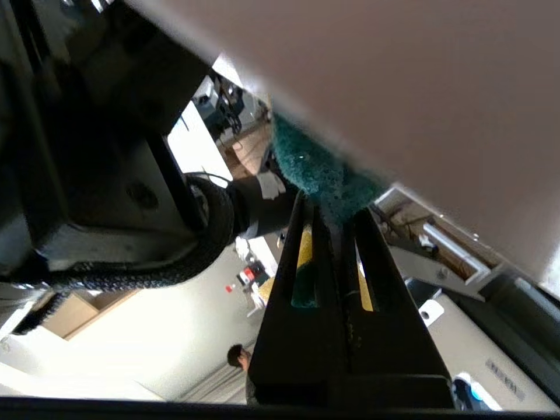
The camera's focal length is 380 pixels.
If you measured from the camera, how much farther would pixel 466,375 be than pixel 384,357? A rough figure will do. 10 in.
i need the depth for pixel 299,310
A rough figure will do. 3 in.
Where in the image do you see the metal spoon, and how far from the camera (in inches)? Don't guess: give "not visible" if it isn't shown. not visible
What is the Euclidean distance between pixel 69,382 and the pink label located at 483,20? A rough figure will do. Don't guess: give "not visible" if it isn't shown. not visible
